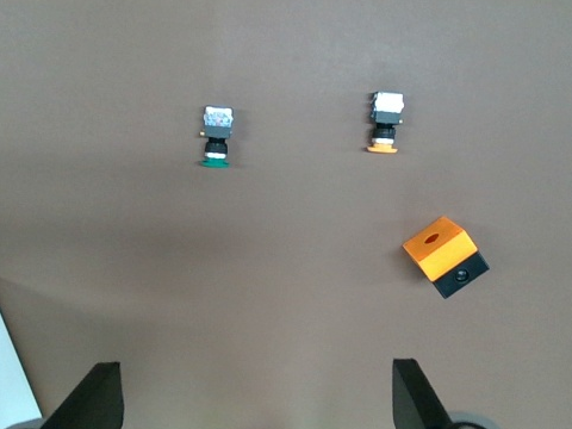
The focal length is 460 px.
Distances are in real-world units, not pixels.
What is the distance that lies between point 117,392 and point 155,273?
52.0 centimetres

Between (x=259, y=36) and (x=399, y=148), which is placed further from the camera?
(x=399, y=148)

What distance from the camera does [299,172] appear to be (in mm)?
624

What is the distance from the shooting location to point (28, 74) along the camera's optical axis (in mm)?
579

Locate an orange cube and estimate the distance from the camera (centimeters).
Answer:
[445, 254], 57.9 centimeters

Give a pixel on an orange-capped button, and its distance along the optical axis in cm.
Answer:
(384,123), 58.3 cm

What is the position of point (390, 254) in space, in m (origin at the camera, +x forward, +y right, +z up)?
(0.657, 0.148, -0.056)

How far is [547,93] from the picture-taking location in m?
0.606

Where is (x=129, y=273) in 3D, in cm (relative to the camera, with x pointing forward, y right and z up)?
(65.1, -22.0, -8.3)

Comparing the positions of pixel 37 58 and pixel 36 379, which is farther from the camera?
pixel 36 379

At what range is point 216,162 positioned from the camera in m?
0.590

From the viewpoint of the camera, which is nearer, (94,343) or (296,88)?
(296,88)

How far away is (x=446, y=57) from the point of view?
59.1cm

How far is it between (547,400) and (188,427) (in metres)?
0.564

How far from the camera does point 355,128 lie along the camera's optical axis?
2.004 ft

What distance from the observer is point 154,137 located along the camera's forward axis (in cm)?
60.6

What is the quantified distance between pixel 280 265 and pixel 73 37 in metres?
0.402

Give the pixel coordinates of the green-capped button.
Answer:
(216, 137)

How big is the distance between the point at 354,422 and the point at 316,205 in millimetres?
356

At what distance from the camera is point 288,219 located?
2.100ft
